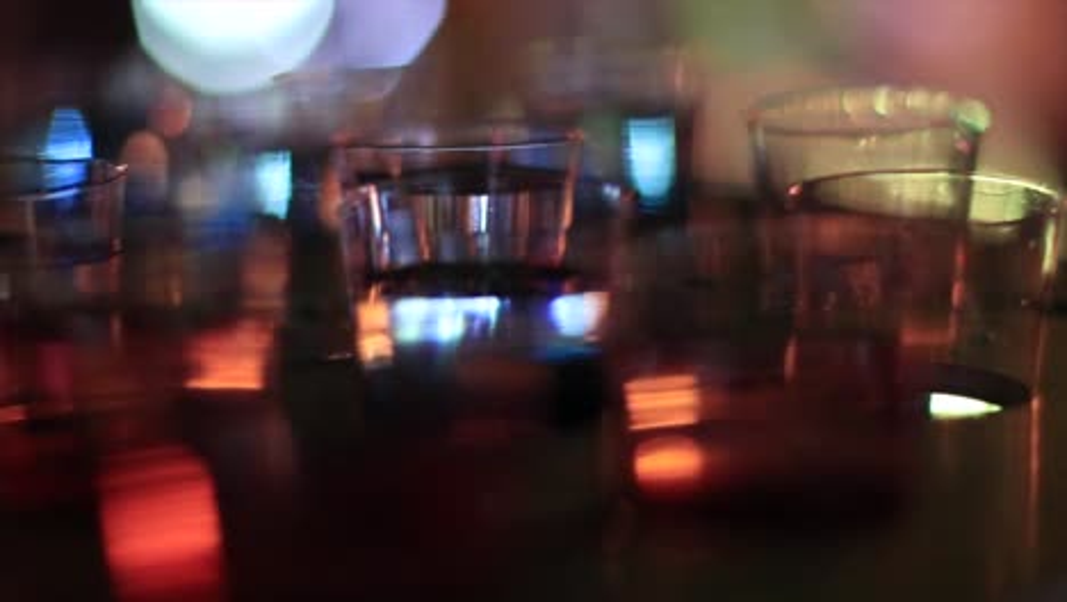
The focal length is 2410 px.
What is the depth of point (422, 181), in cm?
52.7
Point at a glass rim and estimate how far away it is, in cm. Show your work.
Position in the image: (466, 137)
Edges: (338, 144), (582, 135)
Span in pixels = √((582 - 338)² + (144 - 135)²) = 244 px
Real span ≈ 6.0 cm
Distance from the camera = focal length · real span / span in pixels = 2410 · 6.0 / 244 = 59.3 cm
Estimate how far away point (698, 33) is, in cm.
85.3
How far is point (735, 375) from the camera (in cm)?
48.9
